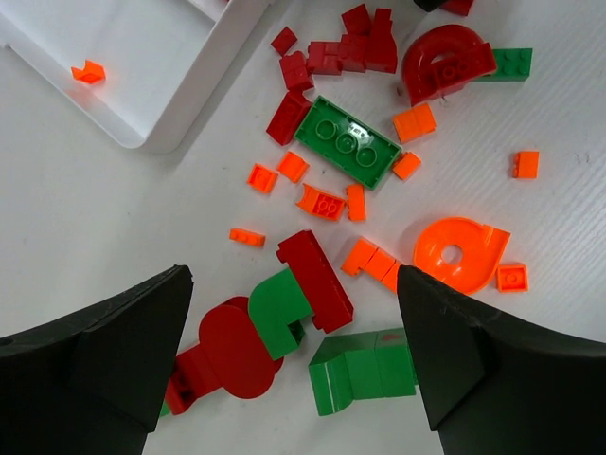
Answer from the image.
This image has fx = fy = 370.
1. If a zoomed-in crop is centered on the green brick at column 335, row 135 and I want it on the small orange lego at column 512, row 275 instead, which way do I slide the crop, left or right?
right
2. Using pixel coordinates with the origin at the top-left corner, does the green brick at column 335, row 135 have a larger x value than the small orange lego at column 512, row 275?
no
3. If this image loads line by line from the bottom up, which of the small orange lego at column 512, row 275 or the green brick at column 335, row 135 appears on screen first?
the small orange lego
